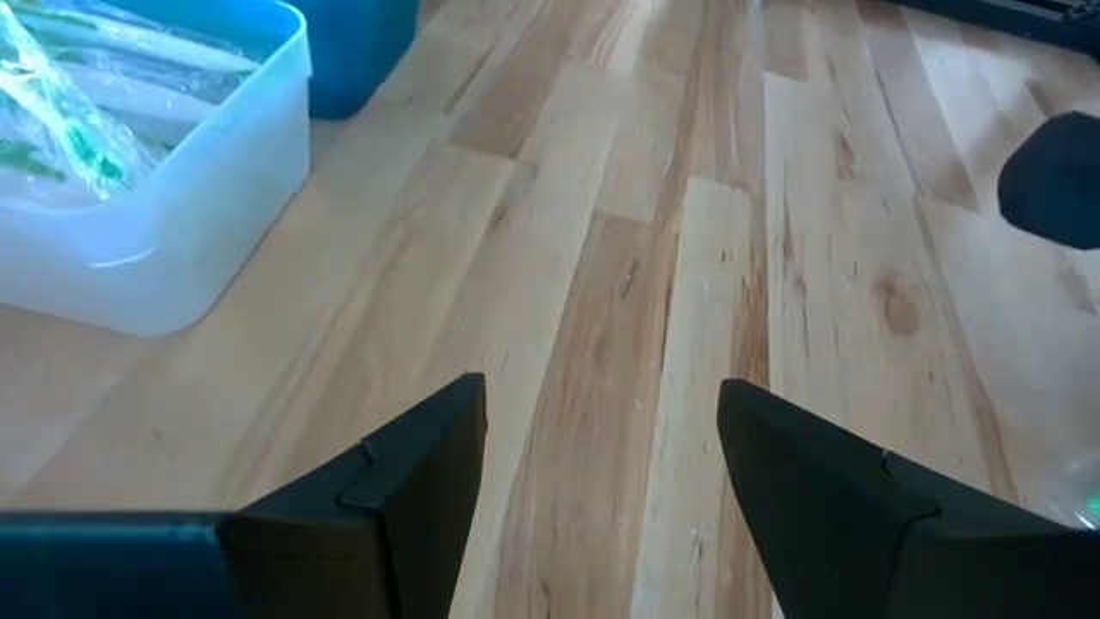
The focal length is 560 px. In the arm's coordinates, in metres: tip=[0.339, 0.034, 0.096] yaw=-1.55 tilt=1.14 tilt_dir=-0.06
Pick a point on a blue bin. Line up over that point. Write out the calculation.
Blue bin: pixel (361, 28)
Going straight down, the gripper lands at: (541, 570)
Offset right in the image ≈ -0.097 m
Offset up in the image ≈ 0.206 m
Image right, in the arm's axes = (cos(yaw), sin(yaw)) = (cos(-1.55), sin(-1.55)) = (0.021, -1.000)
Image up, in the arm's axes = (-sin(yaw), cos(yaw)) = (1.000, 0.021)
Move = offset right × image right + offset up × image up = -0.097 × (0.021, -1.000) + 0.206 × (1.000, 0.021) = (0.204, 0.101) m
New position = tip + move = (0.339, 0.034) + (0.204, 0.101) = (0.543, 0.135) m
Distance to move = √(0.204² + 0.101²) = 0.228 m
Already lined up (within 0.02 m)? 0.228 ≥ 0.02, so no
